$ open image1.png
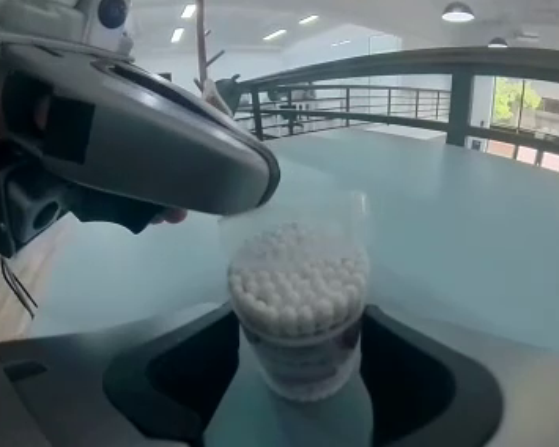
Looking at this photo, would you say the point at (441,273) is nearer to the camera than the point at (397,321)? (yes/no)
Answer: no
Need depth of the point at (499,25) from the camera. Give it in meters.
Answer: approx. 2.774 meters
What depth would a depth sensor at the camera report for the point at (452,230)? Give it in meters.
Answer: approx. 0.220 meters
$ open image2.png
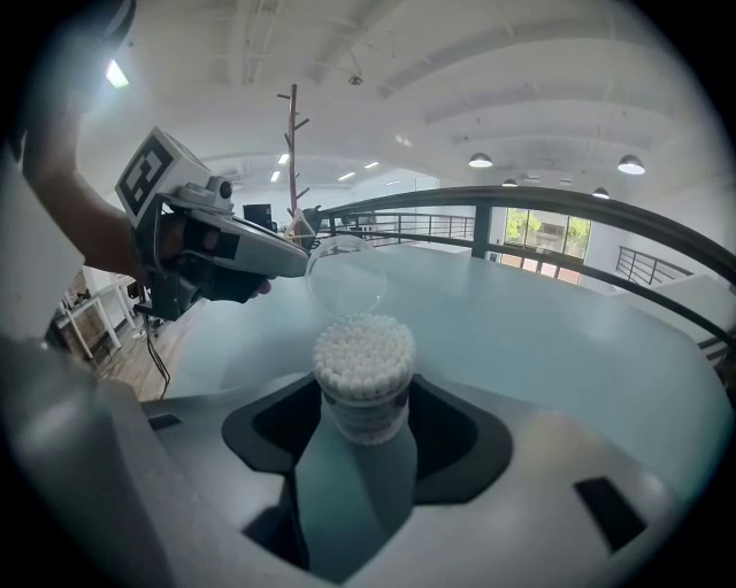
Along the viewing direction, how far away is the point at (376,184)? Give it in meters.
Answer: approx. 4.777 meters
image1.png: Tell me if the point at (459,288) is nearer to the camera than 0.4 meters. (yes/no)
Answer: yes
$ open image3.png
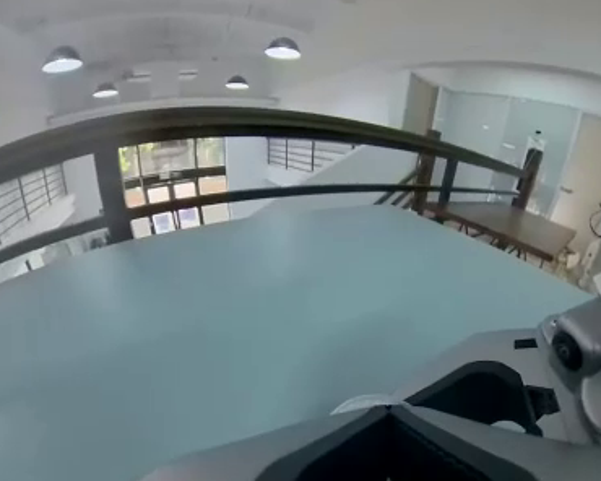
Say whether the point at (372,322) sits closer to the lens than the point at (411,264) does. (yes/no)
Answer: yes
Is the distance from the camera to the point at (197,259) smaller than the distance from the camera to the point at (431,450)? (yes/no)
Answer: no
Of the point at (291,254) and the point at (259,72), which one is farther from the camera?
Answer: the point at (259,72)
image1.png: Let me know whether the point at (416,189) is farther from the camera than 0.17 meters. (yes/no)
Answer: yes
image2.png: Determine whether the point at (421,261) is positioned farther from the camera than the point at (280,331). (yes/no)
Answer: yes
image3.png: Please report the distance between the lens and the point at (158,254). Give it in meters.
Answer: approx. 0.507 meters
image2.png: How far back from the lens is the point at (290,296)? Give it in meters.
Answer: approx. 0.336 meters
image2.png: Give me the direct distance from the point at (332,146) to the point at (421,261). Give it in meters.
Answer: approx. 4.073 meters
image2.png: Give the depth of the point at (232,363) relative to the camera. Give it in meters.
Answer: approx. 0.164 meters
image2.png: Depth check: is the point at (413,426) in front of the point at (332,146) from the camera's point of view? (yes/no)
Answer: yes
